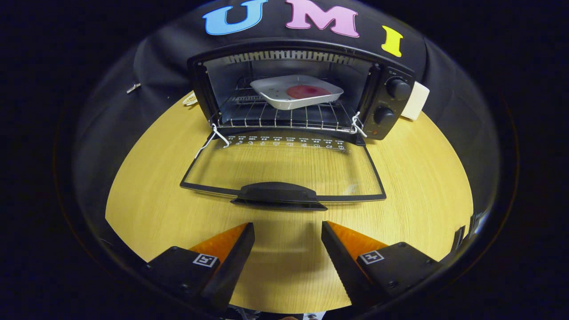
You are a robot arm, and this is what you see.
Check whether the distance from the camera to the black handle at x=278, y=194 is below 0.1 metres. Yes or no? No
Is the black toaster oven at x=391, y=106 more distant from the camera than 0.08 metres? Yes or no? Yes
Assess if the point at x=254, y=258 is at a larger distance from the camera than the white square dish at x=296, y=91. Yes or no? No
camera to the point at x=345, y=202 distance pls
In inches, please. The depth is 6.0 inches.
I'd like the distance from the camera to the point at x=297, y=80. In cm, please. Close to 26.1 centimetres.
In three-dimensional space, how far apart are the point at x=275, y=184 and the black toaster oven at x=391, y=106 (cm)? roughly 23.0 centimetres
